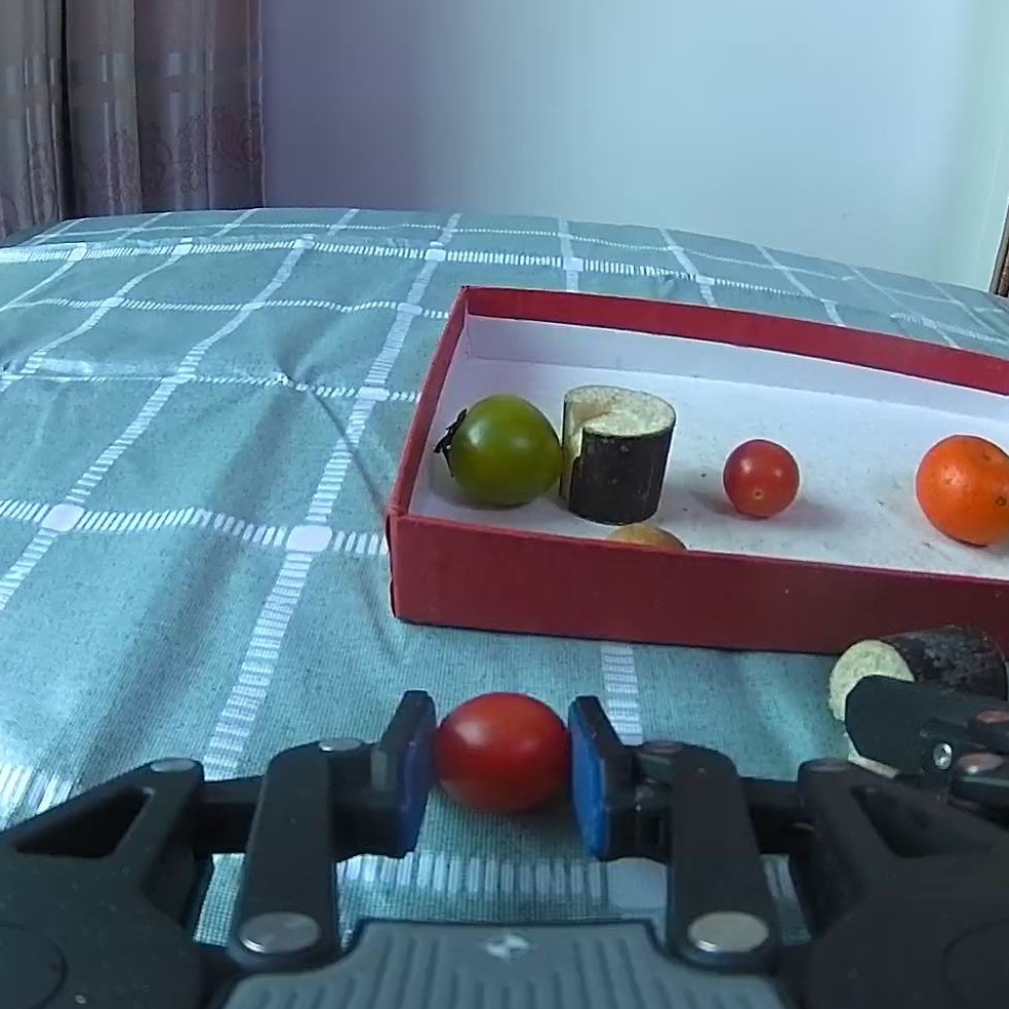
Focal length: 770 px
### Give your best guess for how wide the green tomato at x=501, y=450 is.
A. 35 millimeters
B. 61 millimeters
A

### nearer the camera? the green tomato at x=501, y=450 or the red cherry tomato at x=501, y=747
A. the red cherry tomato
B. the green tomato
A

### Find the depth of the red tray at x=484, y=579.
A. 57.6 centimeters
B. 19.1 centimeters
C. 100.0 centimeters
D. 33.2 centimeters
B

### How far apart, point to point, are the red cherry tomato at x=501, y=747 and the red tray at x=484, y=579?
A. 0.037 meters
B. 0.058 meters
B

